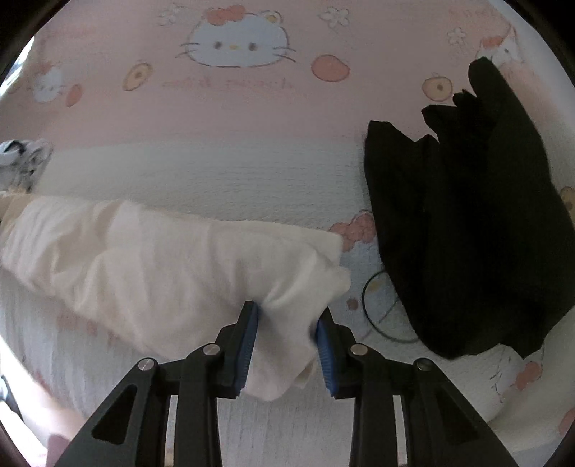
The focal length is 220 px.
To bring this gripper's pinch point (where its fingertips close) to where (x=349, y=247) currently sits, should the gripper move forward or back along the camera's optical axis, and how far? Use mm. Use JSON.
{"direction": "forward", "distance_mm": 81}

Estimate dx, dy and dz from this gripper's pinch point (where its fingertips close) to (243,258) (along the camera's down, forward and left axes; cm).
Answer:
(-2.8, 0.1, 2.6)

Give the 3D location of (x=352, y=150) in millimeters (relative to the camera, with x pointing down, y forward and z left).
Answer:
(-123, 257, -87)

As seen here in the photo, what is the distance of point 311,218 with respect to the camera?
8.49 inches

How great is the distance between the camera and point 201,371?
0.216 feet

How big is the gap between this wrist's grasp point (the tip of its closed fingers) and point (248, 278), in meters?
0.028

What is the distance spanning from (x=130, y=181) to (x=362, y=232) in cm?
27.7

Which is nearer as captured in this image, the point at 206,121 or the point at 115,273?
the point at 115,273

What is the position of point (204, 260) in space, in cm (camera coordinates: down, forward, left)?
(1.0, 13.0, 5.0)

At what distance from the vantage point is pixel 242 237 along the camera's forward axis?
13.3 centimetres

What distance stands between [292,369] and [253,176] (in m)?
0.189

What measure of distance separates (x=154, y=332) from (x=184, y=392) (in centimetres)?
10.1

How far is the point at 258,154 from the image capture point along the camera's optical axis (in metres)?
0.240

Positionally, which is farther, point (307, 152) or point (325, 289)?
point (307, 152)

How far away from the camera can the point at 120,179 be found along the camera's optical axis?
0.701 ft

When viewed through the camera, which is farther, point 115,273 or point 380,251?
point 380,251

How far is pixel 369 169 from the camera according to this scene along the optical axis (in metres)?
0.239

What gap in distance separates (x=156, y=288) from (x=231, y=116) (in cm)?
24.3

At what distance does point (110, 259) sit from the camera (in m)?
0.138

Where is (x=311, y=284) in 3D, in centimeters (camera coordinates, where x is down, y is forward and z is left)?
(2.2, 12.3, -1.5)

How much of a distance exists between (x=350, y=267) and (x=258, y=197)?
11.3 cm

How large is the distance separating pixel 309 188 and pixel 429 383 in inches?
8.14

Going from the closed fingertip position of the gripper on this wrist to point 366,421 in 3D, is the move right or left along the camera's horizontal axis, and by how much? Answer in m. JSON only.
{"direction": "right", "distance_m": 0.022}

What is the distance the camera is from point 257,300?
12.9 cm

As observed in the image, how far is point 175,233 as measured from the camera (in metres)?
0.133
